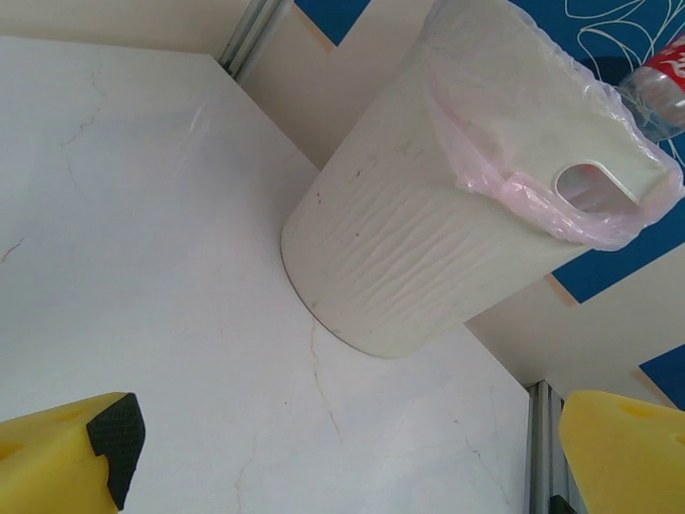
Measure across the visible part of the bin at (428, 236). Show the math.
Actual size ≈ 30.1 cm
Edges: (355, 348), (584, 67)
Apparent size = √((584 - 355)² + (348 - 67)²) = 362 px
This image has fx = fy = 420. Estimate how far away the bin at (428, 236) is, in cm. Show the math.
Depth = focal length · actual size / apparent size = 420 · 30.1 / 362 = 34.9 cm
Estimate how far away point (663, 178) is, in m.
0.278
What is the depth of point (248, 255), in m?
0.421
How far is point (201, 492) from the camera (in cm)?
26.1
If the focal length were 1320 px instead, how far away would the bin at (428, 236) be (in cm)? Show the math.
Depth = focal length · actual size / apparent size = 1320 · 30.1 / 362 = 109.8 cm
